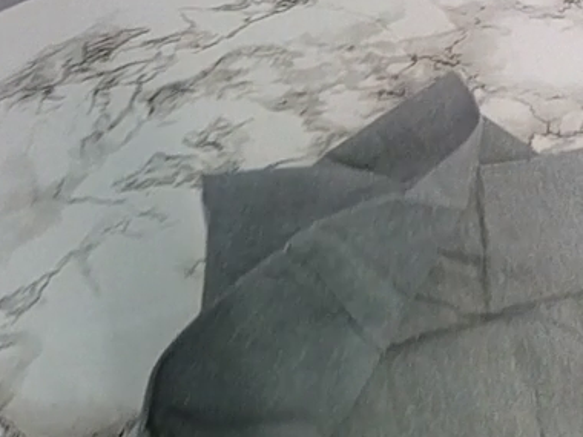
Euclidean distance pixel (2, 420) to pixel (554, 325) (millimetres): 274
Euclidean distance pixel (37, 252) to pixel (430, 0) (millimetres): 268
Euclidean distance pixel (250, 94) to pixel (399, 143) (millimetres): 81
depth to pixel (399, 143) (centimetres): 25
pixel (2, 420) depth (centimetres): 20
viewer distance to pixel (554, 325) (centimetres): 23
